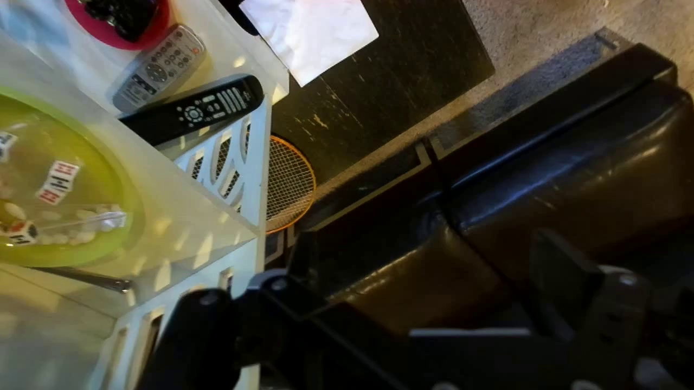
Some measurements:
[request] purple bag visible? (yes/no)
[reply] no
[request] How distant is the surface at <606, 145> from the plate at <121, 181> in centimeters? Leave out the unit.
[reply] 96.8
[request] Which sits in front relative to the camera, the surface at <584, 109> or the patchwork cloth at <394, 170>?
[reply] no patchwork cloth in this image
